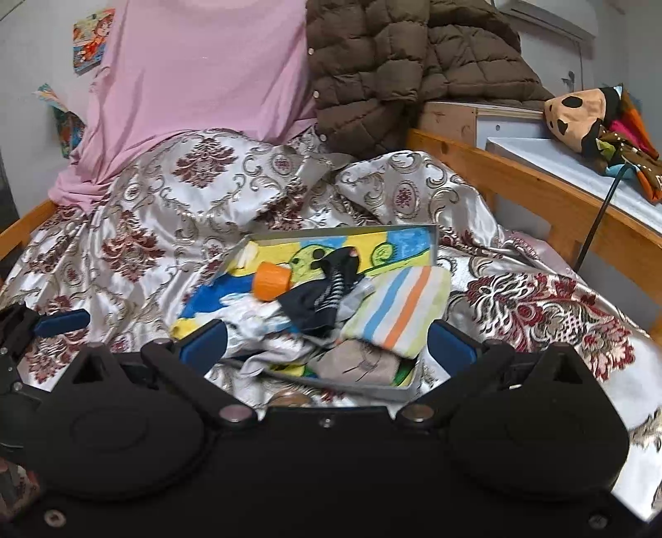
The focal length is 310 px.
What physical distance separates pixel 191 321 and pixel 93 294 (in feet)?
0.937

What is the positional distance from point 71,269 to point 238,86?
0.825 meters

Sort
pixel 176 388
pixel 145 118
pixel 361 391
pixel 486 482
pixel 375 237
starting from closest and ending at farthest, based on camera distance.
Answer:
pixel 486 482 < pixel 176 388 < pixel 361 391 < pixel 375 237 < pixel 145 118

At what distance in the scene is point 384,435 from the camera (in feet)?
0.185

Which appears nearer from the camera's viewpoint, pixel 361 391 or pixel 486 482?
pixel 486 482

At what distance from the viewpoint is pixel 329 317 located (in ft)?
1.217

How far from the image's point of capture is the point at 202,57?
850mm

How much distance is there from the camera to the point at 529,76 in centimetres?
63.7

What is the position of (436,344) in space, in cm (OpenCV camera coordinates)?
(4.3, 3.0, 12.4)

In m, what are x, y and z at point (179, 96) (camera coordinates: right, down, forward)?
(-0.564, -0.644, 0.877)

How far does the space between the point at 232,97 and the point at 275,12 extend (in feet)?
1.344

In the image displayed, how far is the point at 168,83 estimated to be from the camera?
84.4cm

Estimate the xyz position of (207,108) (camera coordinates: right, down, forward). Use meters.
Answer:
(-0.458, -0.598, 0.925)

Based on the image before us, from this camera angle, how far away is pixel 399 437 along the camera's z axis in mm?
55

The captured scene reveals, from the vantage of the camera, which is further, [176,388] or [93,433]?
[176,388]

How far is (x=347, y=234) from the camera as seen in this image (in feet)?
1.887

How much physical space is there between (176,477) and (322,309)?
1.095ft

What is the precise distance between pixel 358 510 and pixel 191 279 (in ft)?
2.132

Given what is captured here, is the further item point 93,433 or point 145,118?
point 145,118

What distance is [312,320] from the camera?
373 mm

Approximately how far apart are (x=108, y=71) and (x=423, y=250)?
1.289 metres

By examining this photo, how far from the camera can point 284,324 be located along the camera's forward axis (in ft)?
1.264

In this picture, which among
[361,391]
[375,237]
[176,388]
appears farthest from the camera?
[375,237]
